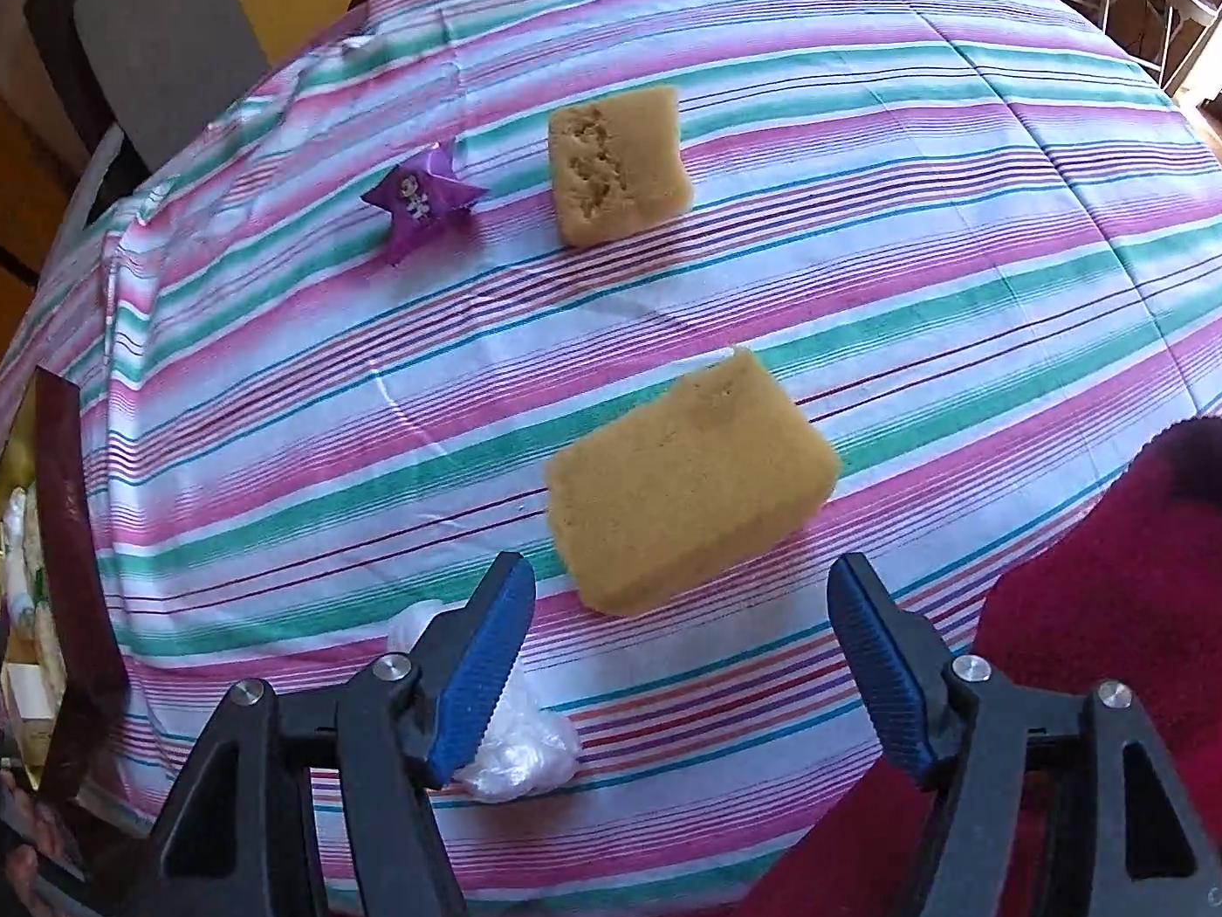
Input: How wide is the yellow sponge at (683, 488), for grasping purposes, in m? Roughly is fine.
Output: 0.05 meters
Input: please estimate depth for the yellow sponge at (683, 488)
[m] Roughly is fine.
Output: 0.15 meters
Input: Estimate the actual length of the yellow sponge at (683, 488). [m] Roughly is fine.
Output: 0.08 meters
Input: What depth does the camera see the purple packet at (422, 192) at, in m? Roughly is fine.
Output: 0.21 meters
